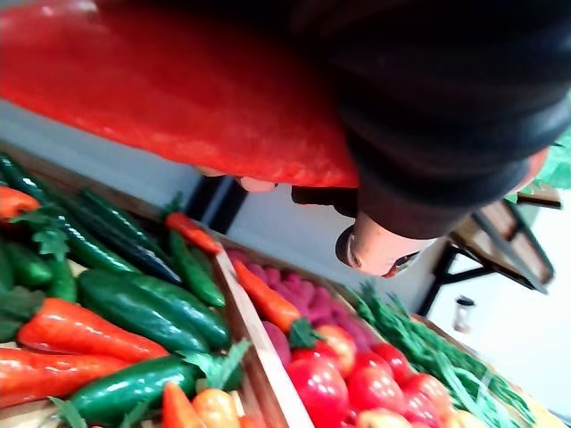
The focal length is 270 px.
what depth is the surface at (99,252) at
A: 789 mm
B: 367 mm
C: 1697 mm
B
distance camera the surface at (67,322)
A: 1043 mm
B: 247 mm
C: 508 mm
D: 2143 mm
B
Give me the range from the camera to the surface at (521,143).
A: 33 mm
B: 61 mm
B
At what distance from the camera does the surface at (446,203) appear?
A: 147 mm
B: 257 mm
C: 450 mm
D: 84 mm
D
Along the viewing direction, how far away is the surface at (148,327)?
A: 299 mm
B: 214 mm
A
